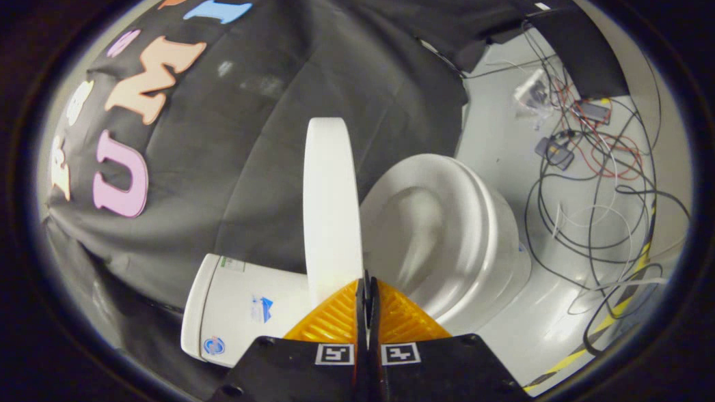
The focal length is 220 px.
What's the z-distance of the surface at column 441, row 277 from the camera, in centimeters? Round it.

I'd estimate 24 cm.

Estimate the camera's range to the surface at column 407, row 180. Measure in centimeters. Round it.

Estimated at 35 cm.

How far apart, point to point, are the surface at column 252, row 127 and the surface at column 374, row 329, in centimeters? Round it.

It's about 71 cm.

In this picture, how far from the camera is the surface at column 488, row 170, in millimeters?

About 678 mm.

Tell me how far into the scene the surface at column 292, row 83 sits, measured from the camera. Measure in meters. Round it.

The surface at column 292, row 83 sits about 0.64 m away.

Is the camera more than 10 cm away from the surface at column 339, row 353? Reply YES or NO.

NO

